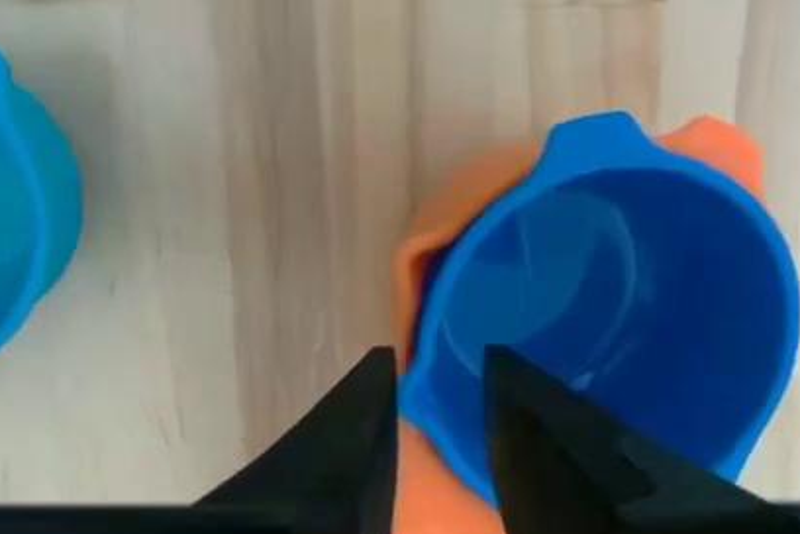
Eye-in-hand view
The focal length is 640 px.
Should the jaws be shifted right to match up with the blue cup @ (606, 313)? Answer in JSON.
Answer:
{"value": true}
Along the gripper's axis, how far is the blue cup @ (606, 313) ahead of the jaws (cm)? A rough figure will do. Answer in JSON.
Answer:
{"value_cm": 4}
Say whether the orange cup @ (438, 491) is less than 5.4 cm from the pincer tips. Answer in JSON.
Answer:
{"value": true}
